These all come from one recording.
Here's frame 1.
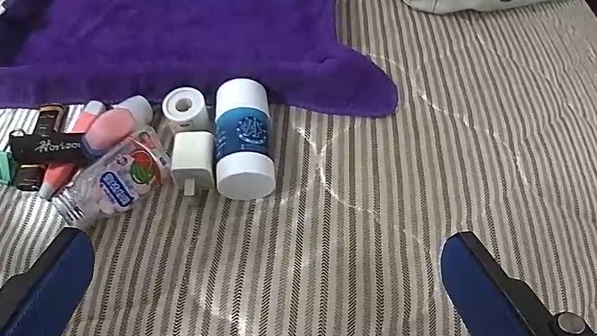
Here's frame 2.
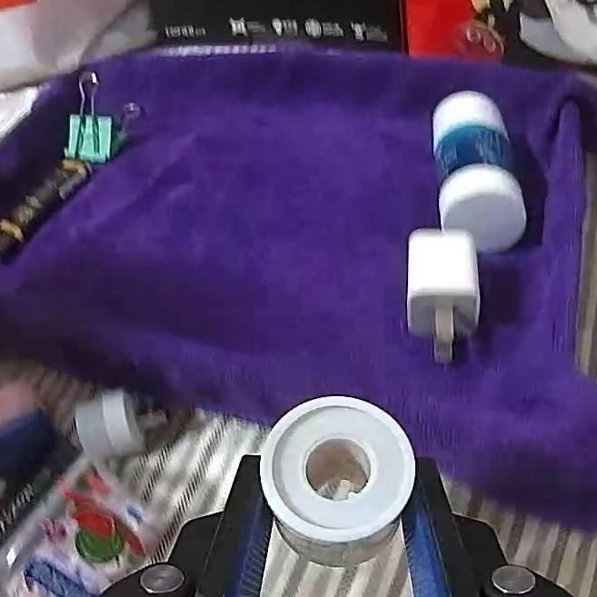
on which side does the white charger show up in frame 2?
Right.
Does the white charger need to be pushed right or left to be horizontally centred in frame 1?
Right.
